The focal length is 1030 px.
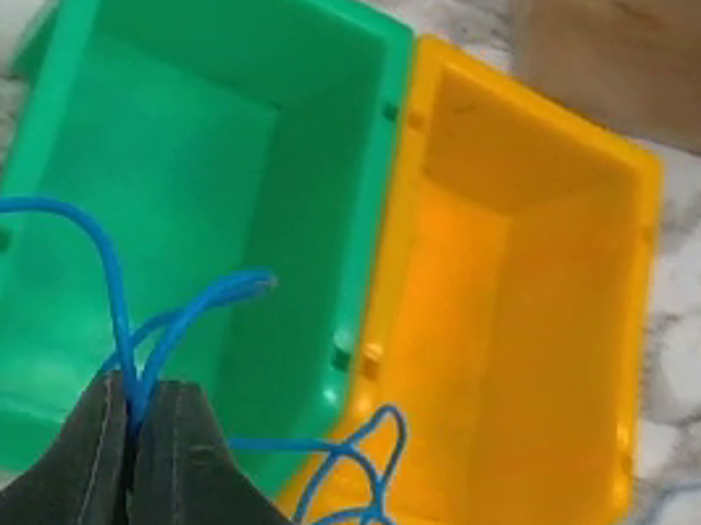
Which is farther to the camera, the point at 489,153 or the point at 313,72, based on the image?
the point at 489,153

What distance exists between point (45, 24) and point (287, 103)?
0.376 feet

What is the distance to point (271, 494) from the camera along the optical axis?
0.33 m

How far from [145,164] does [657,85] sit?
0.913 feet

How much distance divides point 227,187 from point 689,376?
25.6 centimetres

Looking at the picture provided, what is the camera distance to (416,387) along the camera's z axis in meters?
0.43

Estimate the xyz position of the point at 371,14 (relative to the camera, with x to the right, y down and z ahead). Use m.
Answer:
(0.006, -0.085, 0.357)

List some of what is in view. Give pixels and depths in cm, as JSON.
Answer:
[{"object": "green plastic bin", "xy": [213, 137], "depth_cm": 40.1}]

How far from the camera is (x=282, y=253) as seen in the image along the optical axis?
37.1 cm

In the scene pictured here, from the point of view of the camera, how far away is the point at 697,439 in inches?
20.32

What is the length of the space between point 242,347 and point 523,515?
0.413 feet

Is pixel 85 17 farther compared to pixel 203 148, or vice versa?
pixel 203 148

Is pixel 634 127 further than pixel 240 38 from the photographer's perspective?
Yes

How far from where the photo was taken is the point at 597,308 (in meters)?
0.41

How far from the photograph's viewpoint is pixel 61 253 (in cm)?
35.7

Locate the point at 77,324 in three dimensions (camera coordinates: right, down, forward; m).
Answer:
(-0.097, 0.022, 0.356)

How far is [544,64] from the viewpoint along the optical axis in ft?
1.63

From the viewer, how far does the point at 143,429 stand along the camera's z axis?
0.12m
